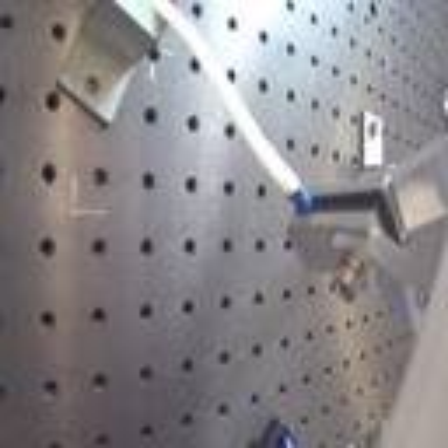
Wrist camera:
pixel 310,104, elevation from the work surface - 0.0 cm
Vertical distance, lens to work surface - 17.1 cm
